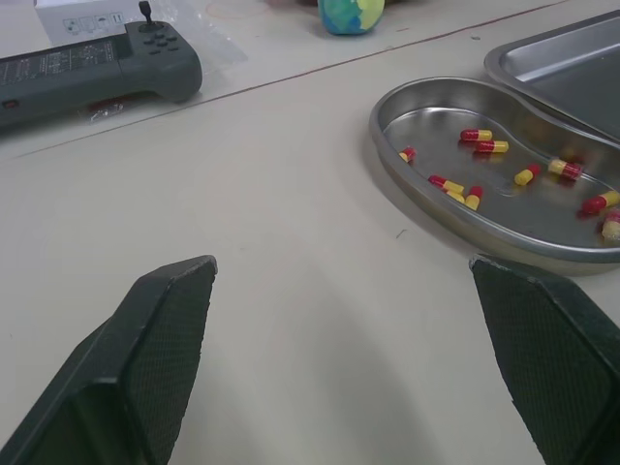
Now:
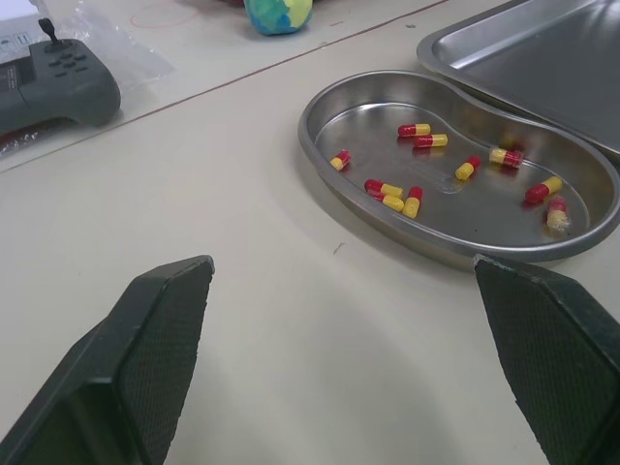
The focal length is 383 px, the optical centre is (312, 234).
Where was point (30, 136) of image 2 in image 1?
[118, 105]
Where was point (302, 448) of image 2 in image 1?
[367, 396]
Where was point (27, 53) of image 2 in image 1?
[123, 31]
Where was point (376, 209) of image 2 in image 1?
[440, 199]
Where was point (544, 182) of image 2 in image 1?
[602, 195]
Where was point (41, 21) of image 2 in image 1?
[141, 3]
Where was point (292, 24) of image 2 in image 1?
[361, 26]
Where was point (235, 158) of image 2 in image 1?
[306, 143]
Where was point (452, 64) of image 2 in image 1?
[519, 76]
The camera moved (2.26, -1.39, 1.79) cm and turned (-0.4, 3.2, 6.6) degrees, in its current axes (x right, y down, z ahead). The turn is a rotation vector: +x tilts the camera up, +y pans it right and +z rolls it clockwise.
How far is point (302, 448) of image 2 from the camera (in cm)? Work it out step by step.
Match in image 1: (367, 396)
Lens distortion: small
Without the rotation = (367, 396) rotated by (0.4, -3.2, -6.6) degrees = (363, 386)
Parallax in y = 386 - 448 = -62 px
Pixels from centre = 386 - 234 = 152 px
Depth = (focal length × move down - pixels from centre × move ahead) / parallax = (383 × (-1.39) - 152 × 1.79) / (-62) = (-532.37 - 272.08) / (-62) = -804.45 / (-62) = 13.0 cm
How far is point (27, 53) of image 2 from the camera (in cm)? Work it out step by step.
Match in image 1: (123, 31)
Lens distortion: too large to triangulate
Depth ≈ 30.5 cm
